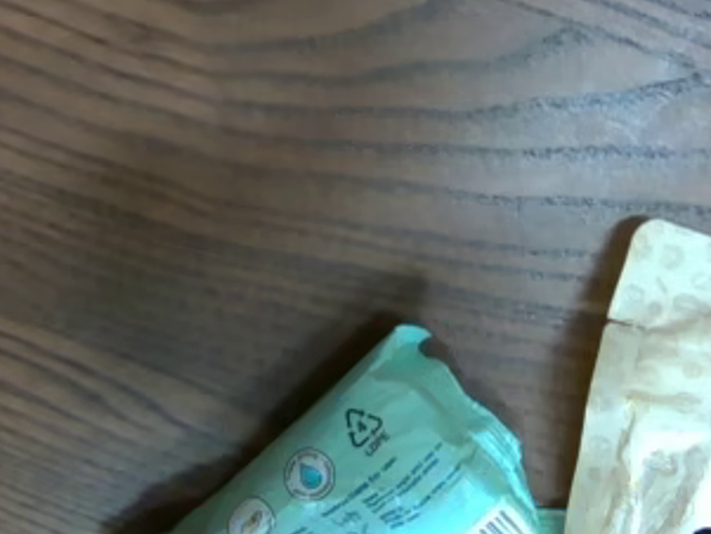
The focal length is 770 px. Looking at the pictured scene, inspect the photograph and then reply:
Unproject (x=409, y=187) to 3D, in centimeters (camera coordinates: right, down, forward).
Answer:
(1.4, -2.0, 20.1)

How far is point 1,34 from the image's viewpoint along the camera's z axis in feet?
0.649

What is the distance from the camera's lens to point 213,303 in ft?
0.683

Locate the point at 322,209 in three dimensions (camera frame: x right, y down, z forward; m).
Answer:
(-0.009, -0.015, 0.203)

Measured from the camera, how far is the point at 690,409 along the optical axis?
0.591 ft

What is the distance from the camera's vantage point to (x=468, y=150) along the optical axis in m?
0.199

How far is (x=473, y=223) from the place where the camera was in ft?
0.664

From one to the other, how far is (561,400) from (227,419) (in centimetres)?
9.1

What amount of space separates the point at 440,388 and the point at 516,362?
25 millimetres

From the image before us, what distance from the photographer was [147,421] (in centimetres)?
21.5

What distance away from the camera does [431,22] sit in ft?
0.638

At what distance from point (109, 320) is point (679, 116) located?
15.8cm

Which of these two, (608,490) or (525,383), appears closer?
(608,490)

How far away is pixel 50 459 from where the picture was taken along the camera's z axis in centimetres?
21.8

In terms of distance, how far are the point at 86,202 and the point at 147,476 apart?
0.264 ft

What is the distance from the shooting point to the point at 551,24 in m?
0.194

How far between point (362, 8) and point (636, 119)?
7.4cm

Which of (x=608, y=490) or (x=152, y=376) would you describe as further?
(x=152, y=376)

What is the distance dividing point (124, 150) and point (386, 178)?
2.75 inches

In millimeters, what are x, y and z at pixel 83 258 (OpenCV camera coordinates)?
(-75, -2, 207)

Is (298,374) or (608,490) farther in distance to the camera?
(298,374)
